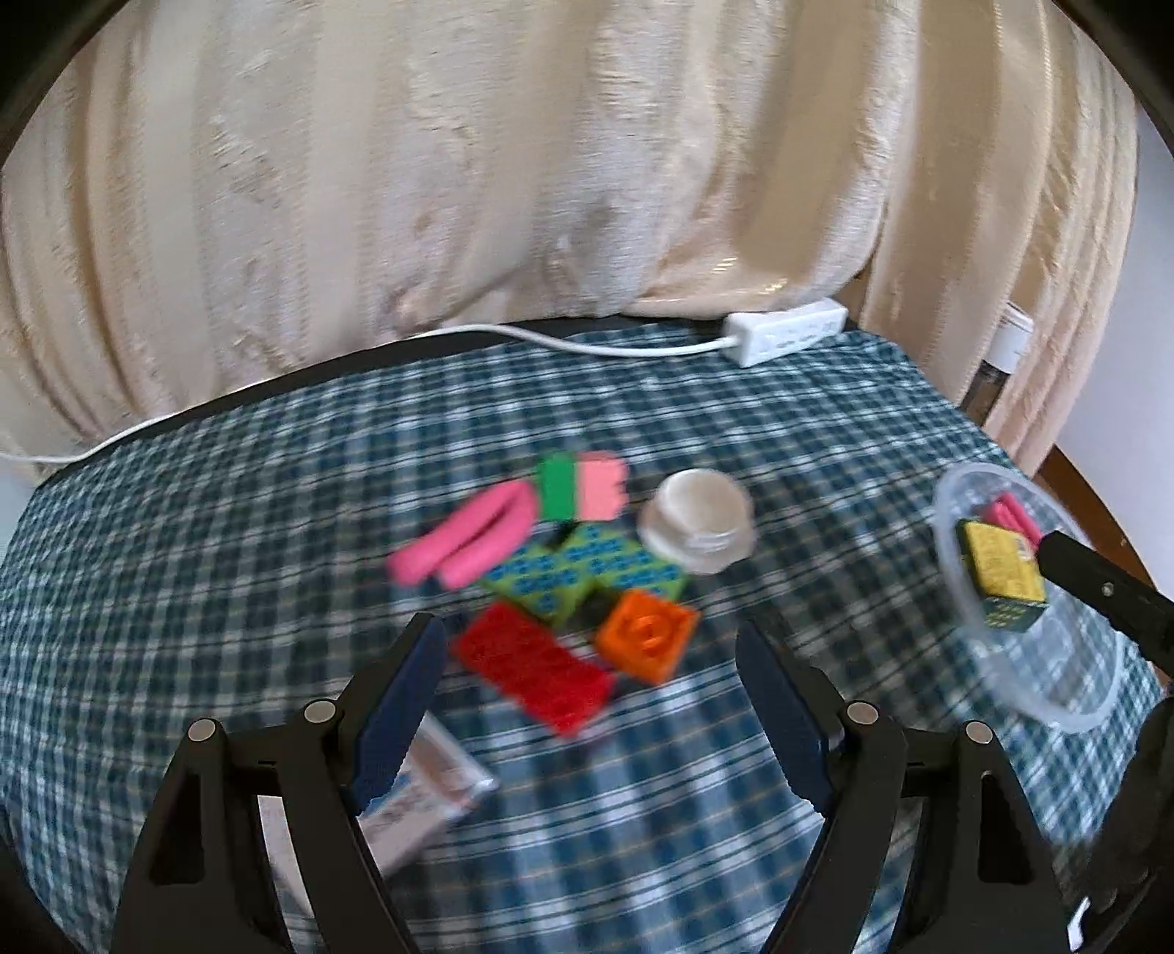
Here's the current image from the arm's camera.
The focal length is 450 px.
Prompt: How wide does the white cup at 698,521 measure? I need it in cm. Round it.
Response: 6 centimetres

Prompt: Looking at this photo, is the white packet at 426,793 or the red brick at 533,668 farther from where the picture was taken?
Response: The red brick

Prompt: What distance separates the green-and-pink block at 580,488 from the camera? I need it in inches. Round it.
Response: 9 inches

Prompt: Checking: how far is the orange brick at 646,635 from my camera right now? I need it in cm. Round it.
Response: 18 centimetres

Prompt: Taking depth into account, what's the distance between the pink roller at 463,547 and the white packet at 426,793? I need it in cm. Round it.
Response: 11 centimetres

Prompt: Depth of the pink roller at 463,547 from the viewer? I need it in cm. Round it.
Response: 21 centimetres

